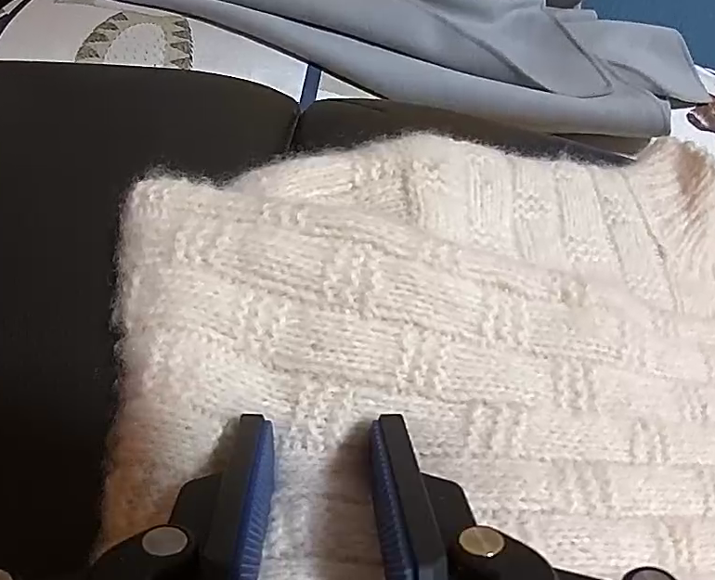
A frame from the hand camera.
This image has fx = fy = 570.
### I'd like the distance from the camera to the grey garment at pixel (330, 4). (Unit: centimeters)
about 49.1 cm

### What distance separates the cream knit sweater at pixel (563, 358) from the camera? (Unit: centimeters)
about 15.0 cm

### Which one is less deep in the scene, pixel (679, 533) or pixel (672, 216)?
pixel (679, 533)

